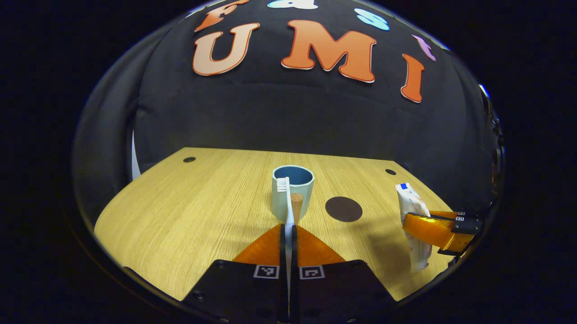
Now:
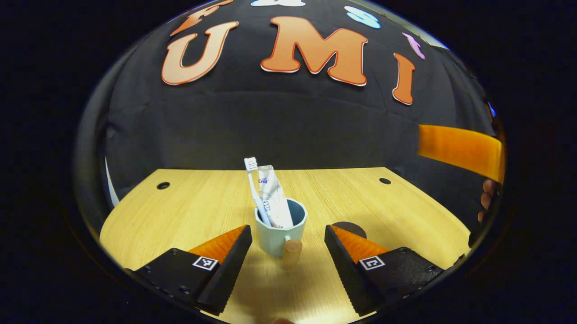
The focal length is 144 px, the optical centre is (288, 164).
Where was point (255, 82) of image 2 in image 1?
[276, 76]
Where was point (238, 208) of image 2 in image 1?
[254, 178]
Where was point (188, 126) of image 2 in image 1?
[216, 111]
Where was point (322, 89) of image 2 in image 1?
[334, 84]
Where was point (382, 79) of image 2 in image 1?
[390, 78]
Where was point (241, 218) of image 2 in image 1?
[256, 185]
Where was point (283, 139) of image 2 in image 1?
[299, 126]
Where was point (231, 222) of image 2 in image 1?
[247, 187]
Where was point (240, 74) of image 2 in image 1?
[263, 69]
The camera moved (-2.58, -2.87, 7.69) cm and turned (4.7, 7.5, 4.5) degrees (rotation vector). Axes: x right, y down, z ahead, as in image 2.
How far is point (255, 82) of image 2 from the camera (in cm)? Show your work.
Same point in image 1: (276, 76)
Lens distortion: too large to triangulate
Estimated depth ≈ 37.9 cm
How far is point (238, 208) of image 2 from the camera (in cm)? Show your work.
Same point in image 1: (254, 178)
Lens distortion: too large to triangulate
Estimated depth ≈ 36.1 cm
